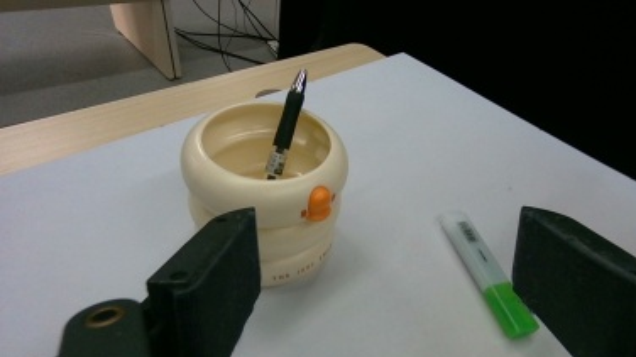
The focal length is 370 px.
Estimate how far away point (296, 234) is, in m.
0.223
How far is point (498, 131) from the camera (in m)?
0.477
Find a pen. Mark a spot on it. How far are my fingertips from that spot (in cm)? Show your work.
Where the fingertips would meet: at (391, 224), depth ≈ 11.2 cm
Pen: at (515, 317), depth ≈ 26.3 cm
Forward = object depth − fingertip depth = 26.3 − 11.2 = 15.1 cm
Right of the fingertips ≈ 10.4 cm
Down from the fingertips ≈ 7.6 cm
Total distance = √(forward² + right² + down²) = √(15.1² + 10.4² + 7.6²) = 19.8 cm
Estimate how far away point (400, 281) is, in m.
0.287
